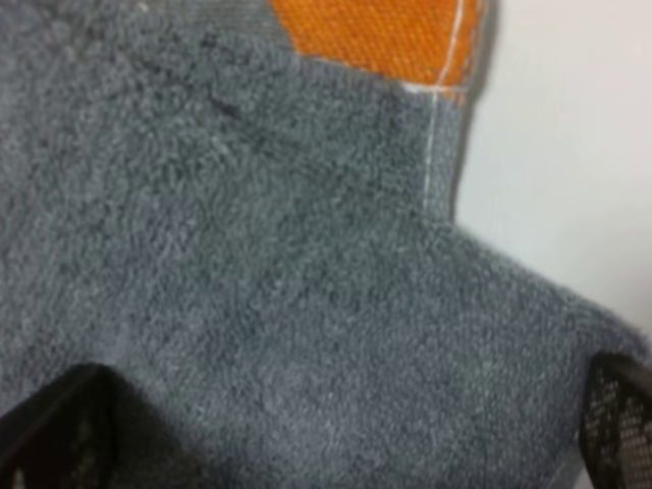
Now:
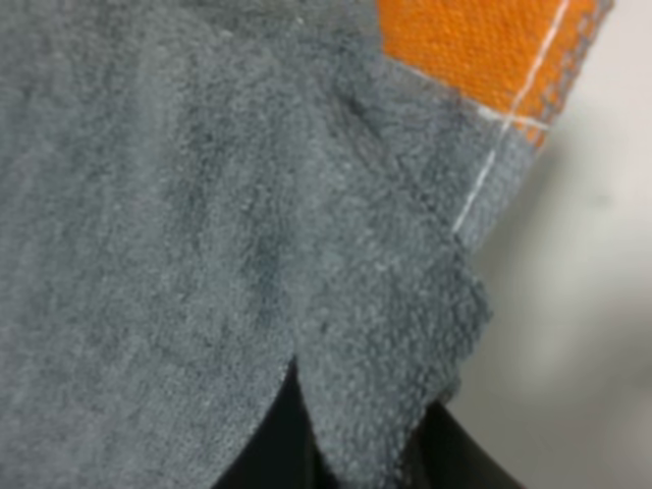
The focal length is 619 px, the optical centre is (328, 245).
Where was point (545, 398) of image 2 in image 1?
out of view
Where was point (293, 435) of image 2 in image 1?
on the gripper
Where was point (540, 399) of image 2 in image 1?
out of view
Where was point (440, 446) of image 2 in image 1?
on the gripper
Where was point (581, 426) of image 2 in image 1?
out of view
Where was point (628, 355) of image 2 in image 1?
out of view
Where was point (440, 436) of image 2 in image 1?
on the gripper
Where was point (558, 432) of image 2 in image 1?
out of view
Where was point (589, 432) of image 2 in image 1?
out of view
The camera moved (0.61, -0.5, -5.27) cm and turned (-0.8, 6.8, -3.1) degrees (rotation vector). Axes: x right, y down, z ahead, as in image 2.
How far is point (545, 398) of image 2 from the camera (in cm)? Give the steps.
In image 1: out of view, so can't triangulate
Depth ≈ 18.4 cm
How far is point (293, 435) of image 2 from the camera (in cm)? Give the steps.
In image 1: it moves with the camera, so can't triangulate
Depth ≈ 8.9 cm
